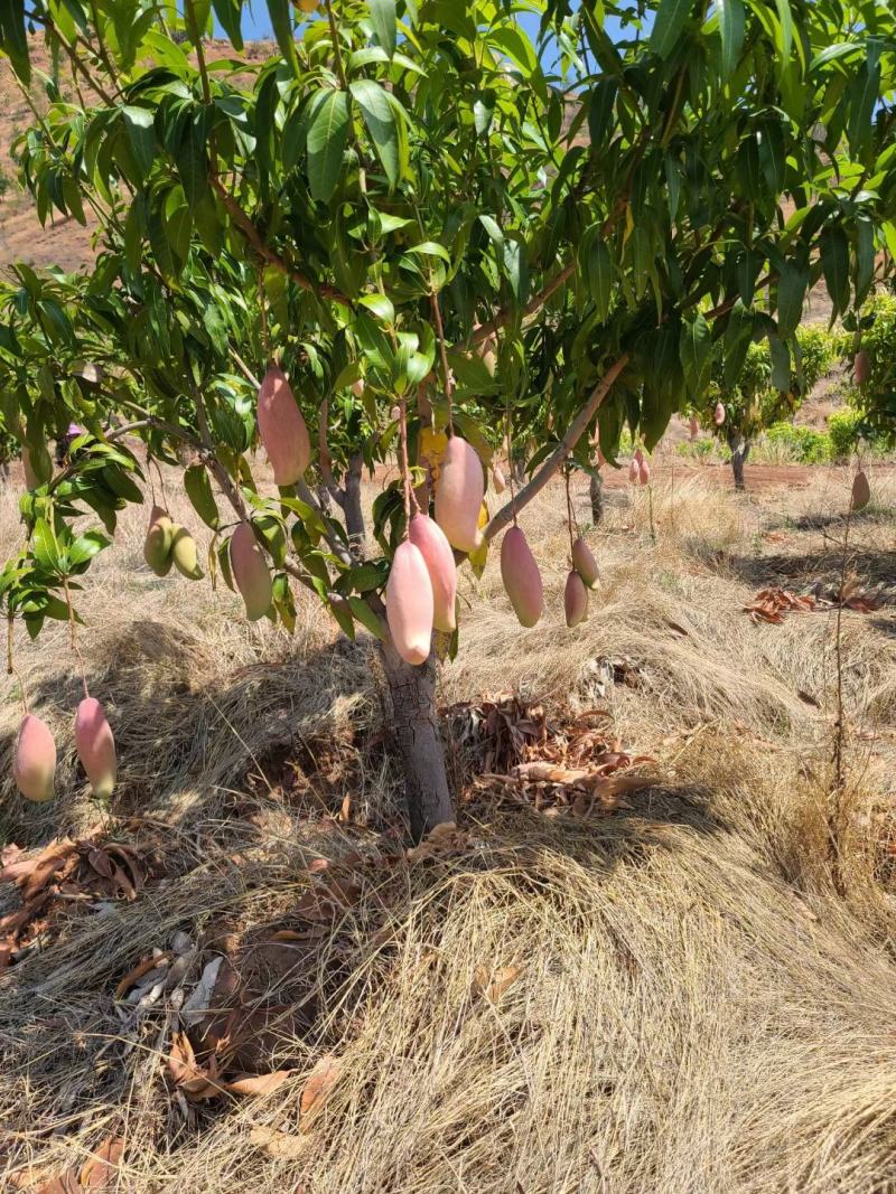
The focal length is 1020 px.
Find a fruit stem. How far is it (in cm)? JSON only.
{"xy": [442, 355], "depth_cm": 124.2}
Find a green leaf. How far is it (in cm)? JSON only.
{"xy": [326, 142], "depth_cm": 105.0}
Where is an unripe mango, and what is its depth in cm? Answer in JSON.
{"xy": [410, 603], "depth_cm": 112.2}
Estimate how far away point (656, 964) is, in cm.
174.5
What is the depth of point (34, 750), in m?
1.622
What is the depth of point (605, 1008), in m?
1.657
